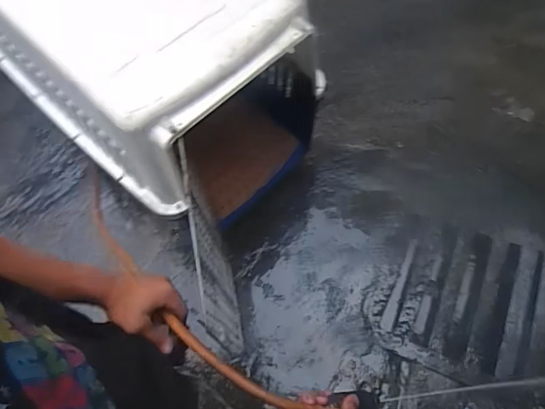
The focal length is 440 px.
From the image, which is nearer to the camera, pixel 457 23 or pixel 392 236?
pixel 392 236

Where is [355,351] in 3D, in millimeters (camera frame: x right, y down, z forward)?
(240, 422, 1241)

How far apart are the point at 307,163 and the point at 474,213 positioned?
1.886 feet

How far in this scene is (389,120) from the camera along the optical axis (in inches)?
60.79

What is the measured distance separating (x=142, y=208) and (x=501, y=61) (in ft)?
4.634

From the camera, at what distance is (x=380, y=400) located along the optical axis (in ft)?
3.913

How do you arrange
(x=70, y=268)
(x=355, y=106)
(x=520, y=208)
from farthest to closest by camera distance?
(x=355, y=106) > (x=520, y=208) > (x=70, y=268)

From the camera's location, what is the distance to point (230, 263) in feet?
4.441

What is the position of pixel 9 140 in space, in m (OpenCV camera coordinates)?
(-0.855, -0.213, 1.543)

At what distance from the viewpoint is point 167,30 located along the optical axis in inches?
35.69

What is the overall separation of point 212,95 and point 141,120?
144 mm

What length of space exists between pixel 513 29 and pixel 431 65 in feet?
1.291

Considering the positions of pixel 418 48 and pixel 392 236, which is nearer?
pixel 392 236

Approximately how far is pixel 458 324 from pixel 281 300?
0.530 meters

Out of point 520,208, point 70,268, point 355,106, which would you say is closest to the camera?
point 70,268

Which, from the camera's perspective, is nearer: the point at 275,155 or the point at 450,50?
the point at 275,155

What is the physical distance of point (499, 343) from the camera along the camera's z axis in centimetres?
117.4

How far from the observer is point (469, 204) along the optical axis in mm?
1365

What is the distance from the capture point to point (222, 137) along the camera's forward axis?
142.9 centimetres

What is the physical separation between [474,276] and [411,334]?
275 mm

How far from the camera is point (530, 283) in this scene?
1.236m

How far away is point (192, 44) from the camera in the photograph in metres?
0.888

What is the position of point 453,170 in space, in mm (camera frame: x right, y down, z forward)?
(615, -116, 1421)
